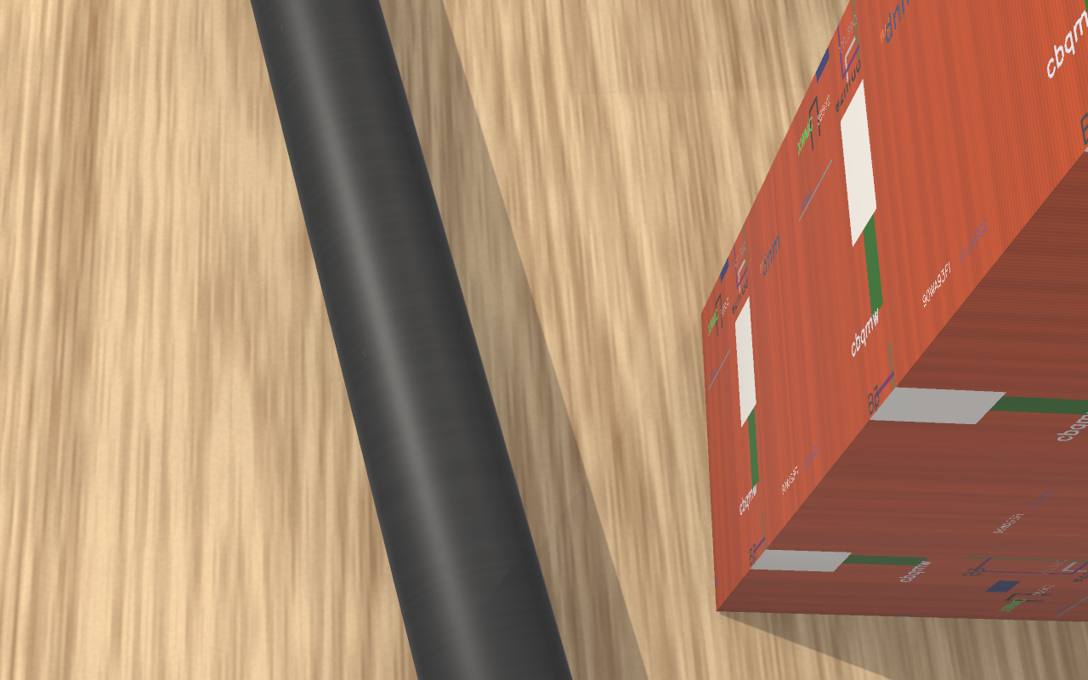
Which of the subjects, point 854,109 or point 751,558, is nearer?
point 854,109

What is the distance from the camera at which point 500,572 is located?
0.26 m

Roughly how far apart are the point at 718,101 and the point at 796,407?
0.11 m

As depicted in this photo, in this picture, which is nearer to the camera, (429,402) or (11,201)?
(429,402)

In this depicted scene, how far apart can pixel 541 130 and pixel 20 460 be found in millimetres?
121

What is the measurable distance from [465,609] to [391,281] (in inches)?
2.37

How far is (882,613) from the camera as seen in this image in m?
0.29

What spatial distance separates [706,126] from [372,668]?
0.13 metres

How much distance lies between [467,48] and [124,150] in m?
0.07

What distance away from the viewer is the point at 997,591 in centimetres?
27.8

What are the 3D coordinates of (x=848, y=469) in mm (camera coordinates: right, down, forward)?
(42, 18, 223)

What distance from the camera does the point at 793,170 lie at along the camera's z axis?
0.25 metres

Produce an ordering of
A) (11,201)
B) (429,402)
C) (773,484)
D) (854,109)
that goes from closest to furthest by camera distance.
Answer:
(854,109)
(773,484)
(429,402)
(11,201)

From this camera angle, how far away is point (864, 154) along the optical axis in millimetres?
214

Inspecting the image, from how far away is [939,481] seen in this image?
8.97 inches

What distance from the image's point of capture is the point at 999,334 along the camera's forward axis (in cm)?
18.4

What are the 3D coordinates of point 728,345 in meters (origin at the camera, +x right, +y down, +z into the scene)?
(0.033, 0.001, 0.290)

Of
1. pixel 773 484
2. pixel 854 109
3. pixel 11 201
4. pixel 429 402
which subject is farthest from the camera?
pixel 11 201

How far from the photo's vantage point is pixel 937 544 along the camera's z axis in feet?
0.83

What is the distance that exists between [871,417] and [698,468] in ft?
0.32

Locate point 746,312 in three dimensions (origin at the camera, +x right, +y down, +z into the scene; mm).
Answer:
(35, -5, 277)

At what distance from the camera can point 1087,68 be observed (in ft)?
0.48
